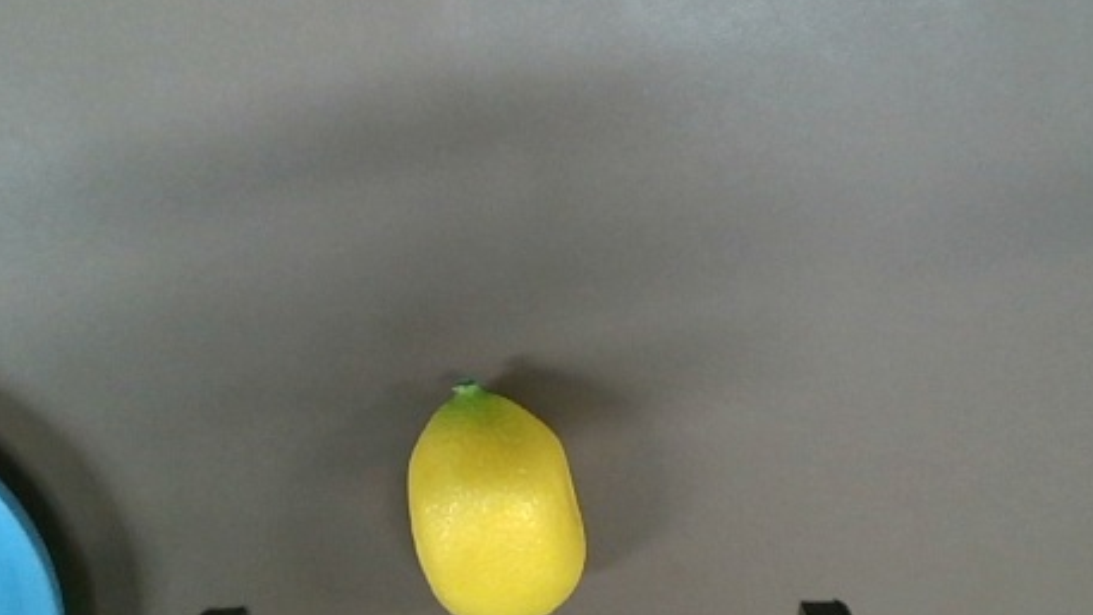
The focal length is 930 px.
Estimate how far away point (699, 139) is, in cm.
33.9
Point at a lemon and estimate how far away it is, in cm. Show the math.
Position in the image: (496, 510)
Edges: (411, 528), (575, 487)
Apparent span = √((575 − 411)² + (528 − 487)²) = 169 px
Actual span ≈ 5.9 cm
Distance from the camera = focal length × actual span ÷ apparent span = 930 × 5.9 ÷ 169 = 32.5 cm
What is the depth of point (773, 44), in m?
0.331
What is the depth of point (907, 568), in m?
0.379
